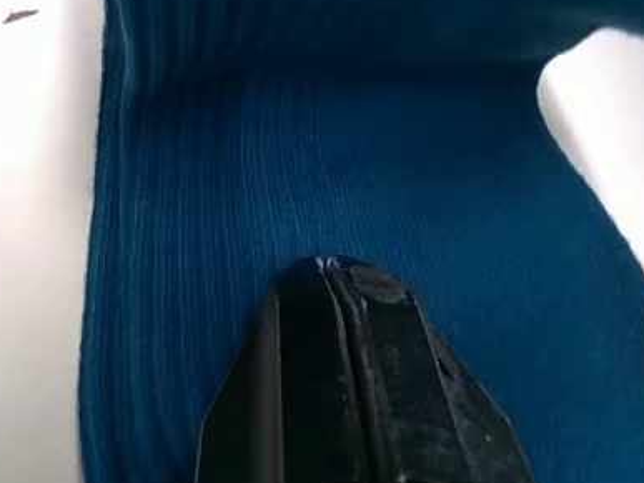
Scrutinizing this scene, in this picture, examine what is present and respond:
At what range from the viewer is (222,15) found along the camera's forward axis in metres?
0.088

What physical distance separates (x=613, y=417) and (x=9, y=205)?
96 millimetres

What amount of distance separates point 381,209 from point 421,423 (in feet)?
0.172

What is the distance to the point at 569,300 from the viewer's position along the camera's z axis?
11.4 centimetres

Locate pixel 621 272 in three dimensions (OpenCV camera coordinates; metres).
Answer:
(0.052, 0.005, 0.120)

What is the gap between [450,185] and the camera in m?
0.118

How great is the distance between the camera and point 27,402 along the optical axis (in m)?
0.080

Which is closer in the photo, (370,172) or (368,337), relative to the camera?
(368,337)

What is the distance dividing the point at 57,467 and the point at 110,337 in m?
0.016

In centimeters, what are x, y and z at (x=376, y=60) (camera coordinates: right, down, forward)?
(0.9, -3.0, 11.0)

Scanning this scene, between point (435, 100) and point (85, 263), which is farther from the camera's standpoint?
point (435, 100)

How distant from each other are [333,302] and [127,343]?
2.7 cm

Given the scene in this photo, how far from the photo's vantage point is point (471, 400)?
67mm

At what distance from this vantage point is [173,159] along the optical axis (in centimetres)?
9.7

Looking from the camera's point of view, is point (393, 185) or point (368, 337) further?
point (393, 185)

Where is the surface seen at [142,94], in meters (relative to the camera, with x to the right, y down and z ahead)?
(-0.027, -0.022, 0.098)

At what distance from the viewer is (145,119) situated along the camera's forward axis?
0.321 ft

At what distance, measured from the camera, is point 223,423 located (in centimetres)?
6.6

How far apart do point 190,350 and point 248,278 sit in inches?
0.54

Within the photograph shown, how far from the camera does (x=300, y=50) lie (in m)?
0.102
